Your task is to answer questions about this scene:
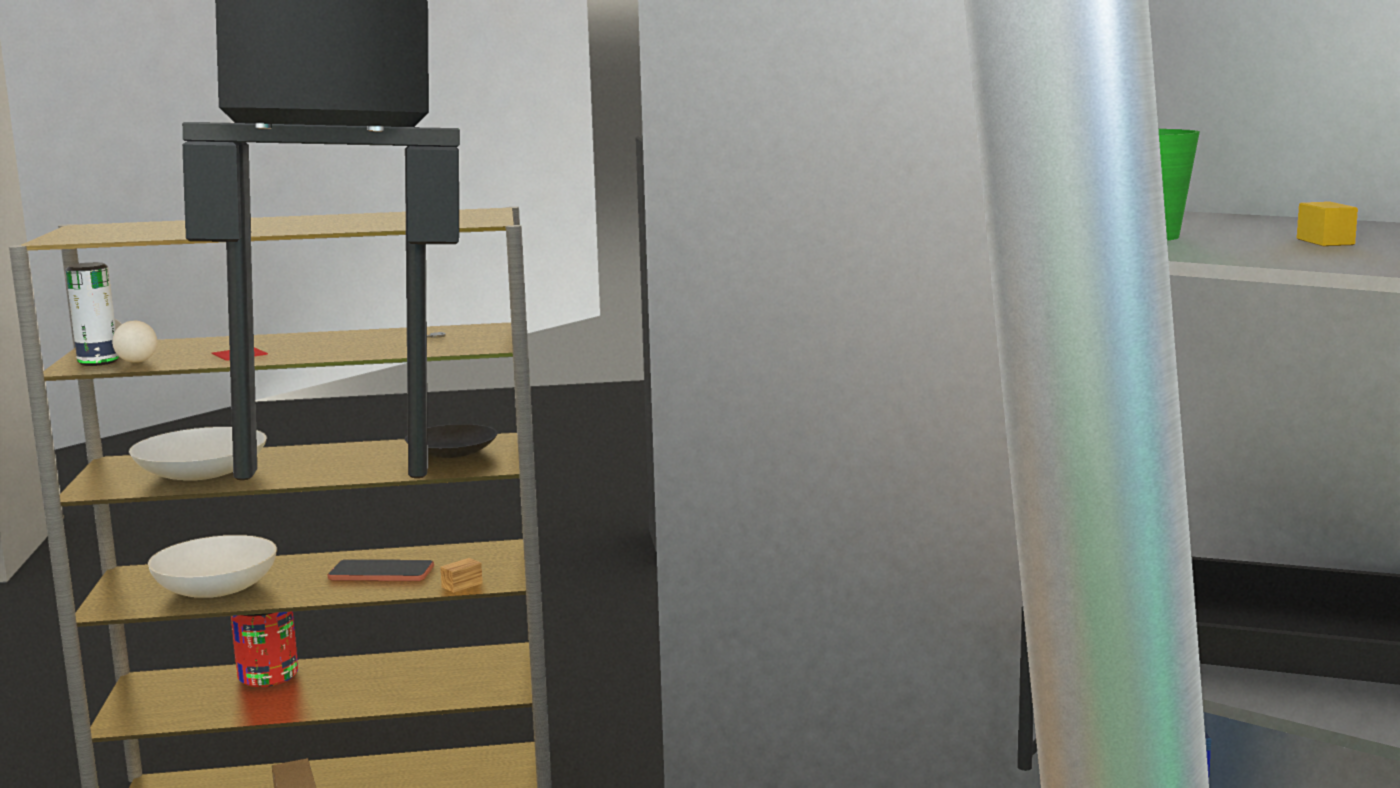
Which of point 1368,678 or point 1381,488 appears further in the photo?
point 1381,488

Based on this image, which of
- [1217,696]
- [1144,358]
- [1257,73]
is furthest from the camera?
[1257,73]

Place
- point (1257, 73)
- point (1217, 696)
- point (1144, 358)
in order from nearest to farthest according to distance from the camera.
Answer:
1. point (1144, 358)
2. point (1217, 696)
3. point (1257, 73)

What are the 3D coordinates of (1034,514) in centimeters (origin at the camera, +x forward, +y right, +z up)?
(36.1, 8.1, -2.9)

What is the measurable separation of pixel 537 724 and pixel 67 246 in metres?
0.911

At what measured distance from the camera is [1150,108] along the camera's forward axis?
0.342 m

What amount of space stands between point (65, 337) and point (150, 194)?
49.0 centimetres

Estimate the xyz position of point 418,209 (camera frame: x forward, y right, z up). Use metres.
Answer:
(0.479, -0.091, 0.059)

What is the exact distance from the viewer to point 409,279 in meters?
0.488

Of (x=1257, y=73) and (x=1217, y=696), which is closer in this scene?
(x=1217, y=696)

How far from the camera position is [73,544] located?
3432 millimetres

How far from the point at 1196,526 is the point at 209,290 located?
3.823 m

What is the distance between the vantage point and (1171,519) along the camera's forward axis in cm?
35.4

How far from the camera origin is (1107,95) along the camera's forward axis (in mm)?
333

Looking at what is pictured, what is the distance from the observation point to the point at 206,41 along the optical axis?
14.676ft

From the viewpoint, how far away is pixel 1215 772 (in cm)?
136.9

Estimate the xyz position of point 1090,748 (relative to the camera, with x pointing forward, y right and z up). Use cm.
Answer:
(36.4, 9.5, -8.6)

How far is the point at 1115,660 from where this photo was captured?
14.02 inches

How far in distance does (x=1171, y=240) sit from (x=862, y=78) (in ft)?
0.856

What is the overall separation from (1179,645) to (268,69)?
12.05 inches

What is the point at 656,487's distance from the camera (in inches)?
52.33

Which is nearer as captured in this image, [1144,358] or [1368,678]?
[1144,358]

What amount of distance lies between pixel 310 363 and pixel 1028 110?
1758mm
